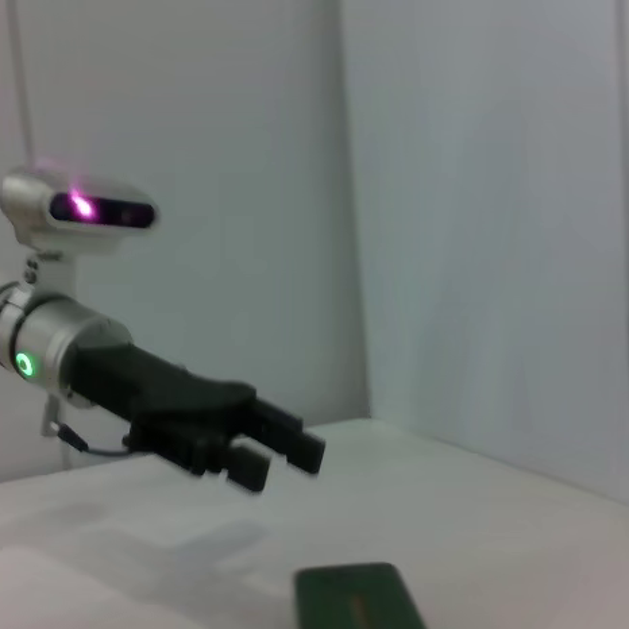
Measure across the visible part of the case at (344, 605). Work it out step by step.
True size: about 7.0 cm
Opposite edges: (296, 605), (415, 605)
Apparent size = 415 - 296 = 119 px
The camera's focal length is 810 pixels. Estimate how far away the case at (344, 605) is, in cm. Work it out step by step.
Distance from the camera = focal length * true size / apparent size = 810 * 7.0 / 119 = 47.6 cm
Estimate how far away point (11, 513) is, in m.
0.72
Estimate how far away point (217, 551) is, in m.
0.62
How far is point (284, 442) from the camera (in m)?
0.47
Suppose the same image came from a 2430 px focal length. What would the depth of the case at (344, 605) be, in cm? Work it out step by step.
Distance from the camera = focal length * true size / apparent size = 2430 * 7.0 / 119 = 142.9 cm
